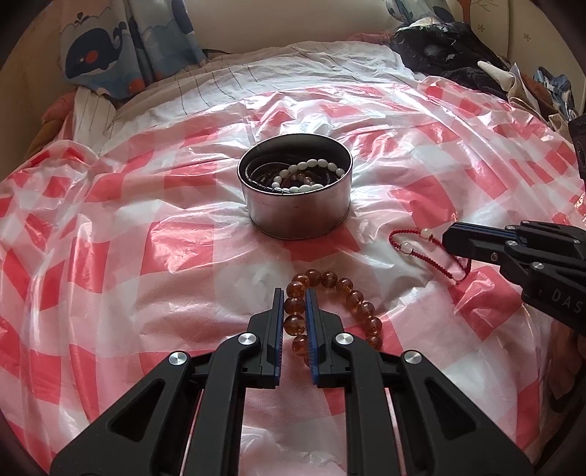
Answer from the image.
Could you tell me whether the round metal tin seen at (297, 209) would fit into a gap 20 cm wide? Yes.
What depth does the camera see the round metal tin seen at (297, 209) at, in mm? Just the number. 163
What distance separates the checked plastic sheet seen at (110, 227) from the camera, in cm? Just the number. 17.5
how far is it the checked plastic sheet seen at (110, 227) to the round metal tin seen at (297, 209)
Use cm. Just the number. 18.8
